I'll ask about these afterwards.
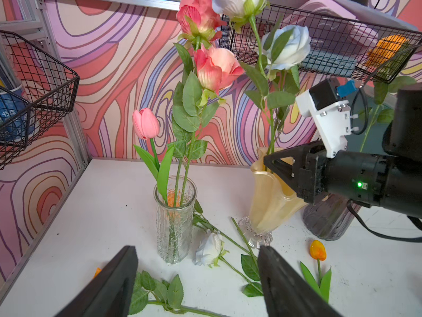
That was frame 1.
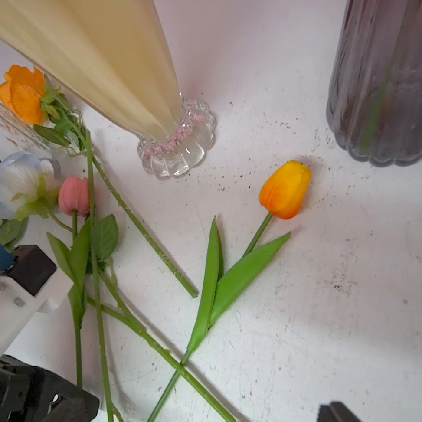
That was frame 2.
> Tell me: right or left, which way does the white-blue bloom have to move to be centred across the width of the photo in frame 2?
right
